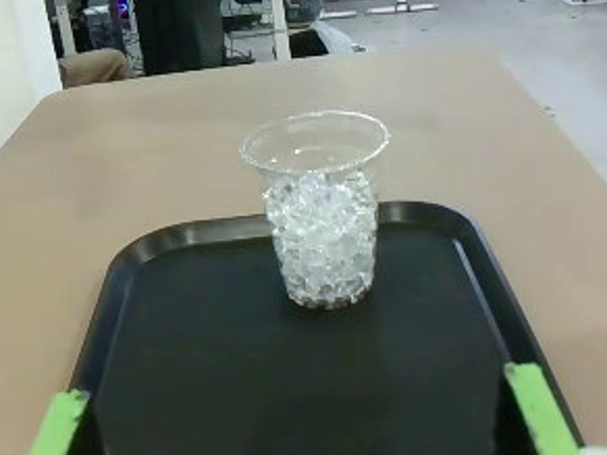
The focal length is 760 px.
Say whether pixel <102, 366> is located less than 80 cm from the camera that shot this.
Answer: Yes.
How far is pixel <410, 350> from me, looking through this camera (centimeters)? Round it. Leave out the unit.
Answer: 42
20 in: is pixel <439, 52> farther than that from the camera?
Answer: Yes.
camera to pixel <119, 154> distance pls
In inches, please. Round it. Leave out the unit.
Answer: 29
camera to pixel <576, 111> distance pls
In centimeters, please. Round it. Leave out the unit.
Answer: 305
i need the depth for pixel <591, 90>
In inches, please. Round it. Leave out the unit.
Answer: 127
